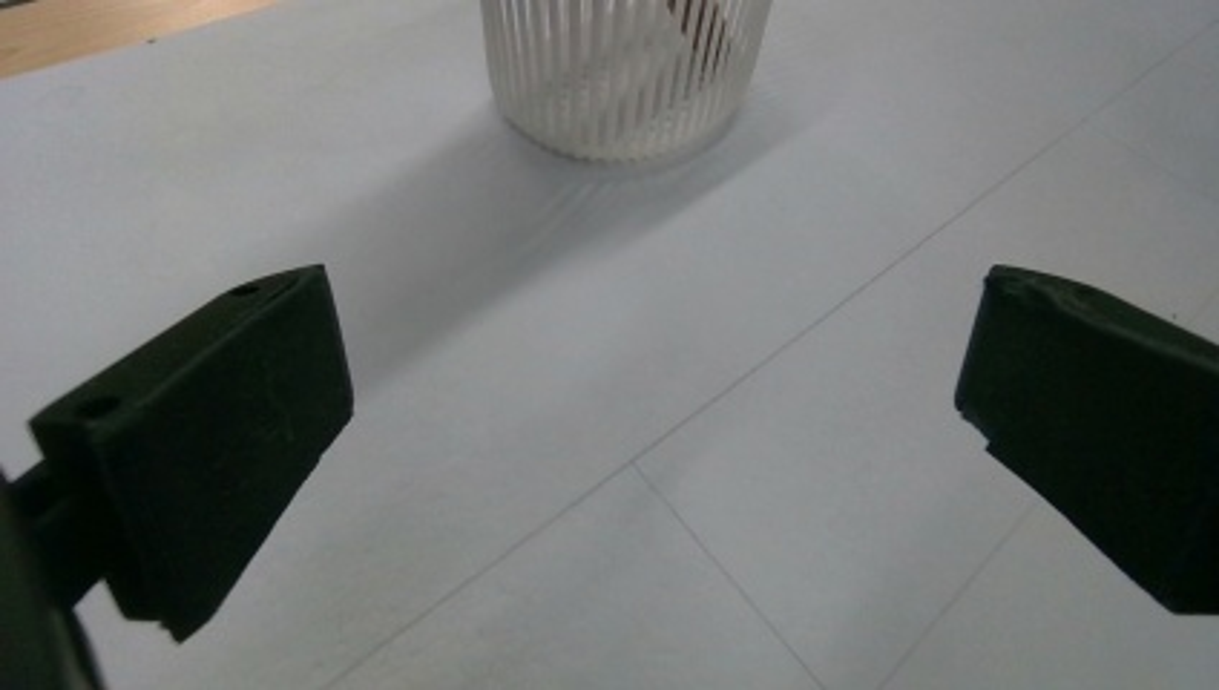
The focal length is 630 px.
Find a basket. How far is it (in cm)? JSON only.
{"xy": [625, 73], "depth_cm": 23.1}
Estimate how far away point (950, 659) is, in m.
0.178
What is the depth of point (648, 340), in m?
0.227
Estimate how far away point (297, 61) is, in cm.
29.3
